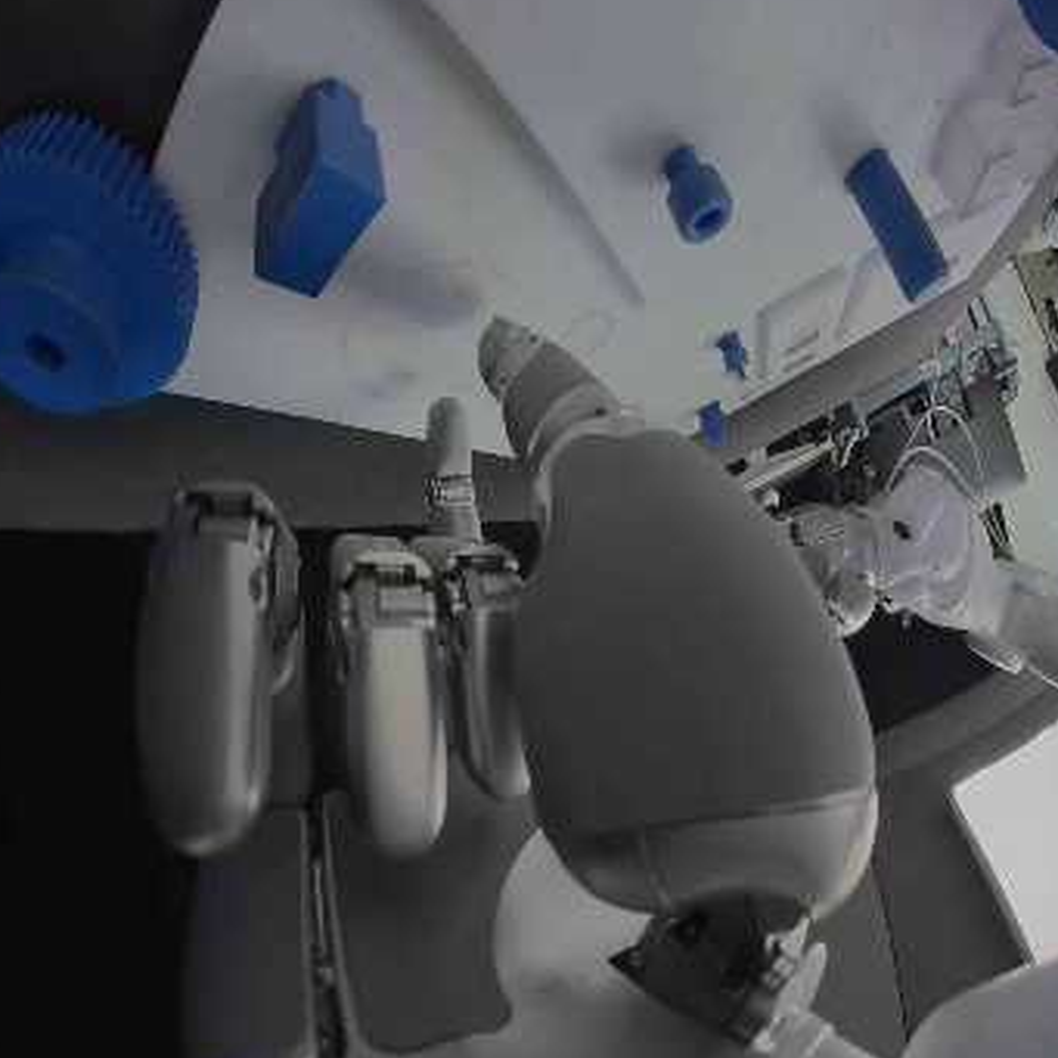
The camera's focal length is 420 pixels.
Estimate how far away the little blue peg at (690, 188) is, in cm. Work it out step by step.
Physical size ≈ 1.7 cm
Opposite edges: (672, 150), (713, 233)
Apparent size = √((713 - 672)² + (233 - 150)²) = 93 px
Distance = focal length × physical size / apparent size = 420 × 1.7 / 93 = 7.7 cm
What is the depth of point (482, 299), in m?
0.122
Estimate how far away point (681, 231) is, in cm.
7.8
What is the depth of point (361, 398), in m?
0.143
